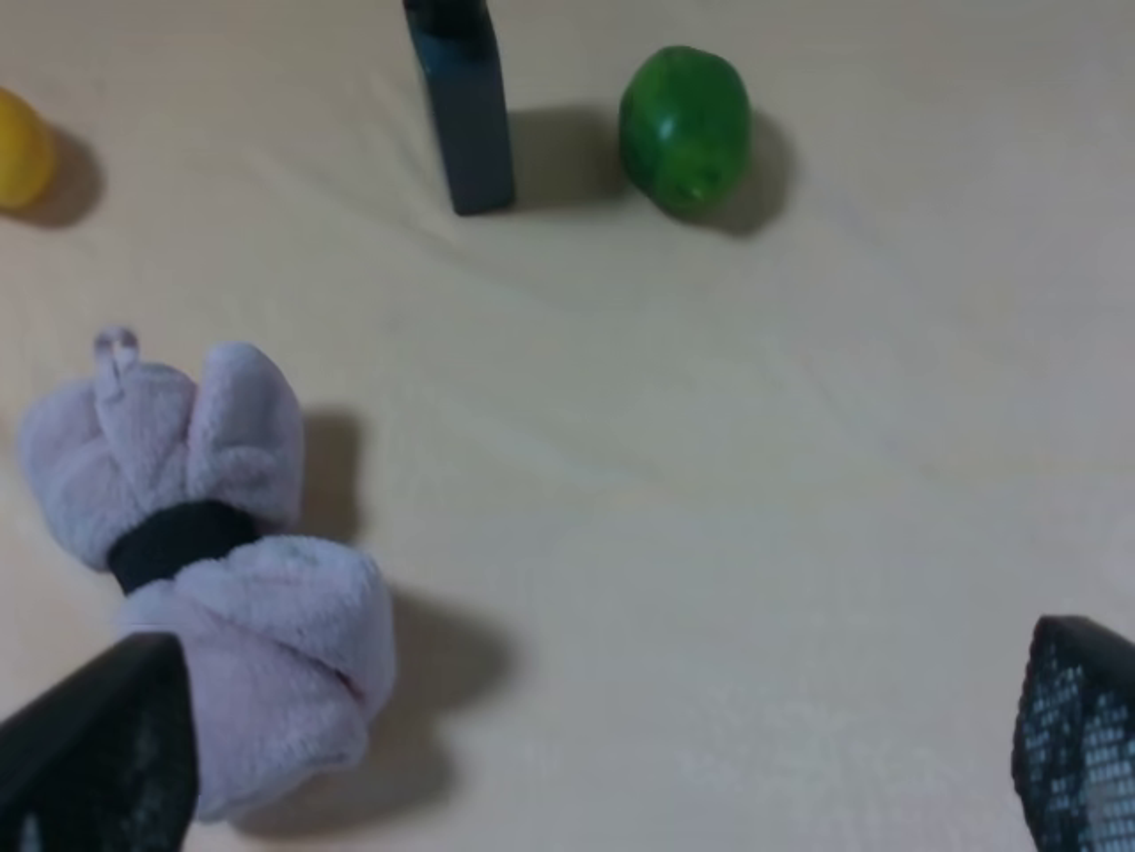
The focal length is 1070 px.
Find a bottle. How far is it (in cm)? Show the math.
Location: (458, 98)
Edges: (429, 111), (503, 93)
Size in pixels = sqrt((503 - 429)^2 + (111 - 93)^2) = 76 px
Real size: about 3.4 cm
Distance = focal length * real size / size in pixels = 1070 * 3.4 / 76 = 47.9 cm
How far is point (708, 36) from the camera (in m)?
0.58
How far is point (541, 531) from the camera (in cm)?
46.7
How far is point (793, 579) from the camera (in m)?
0.45
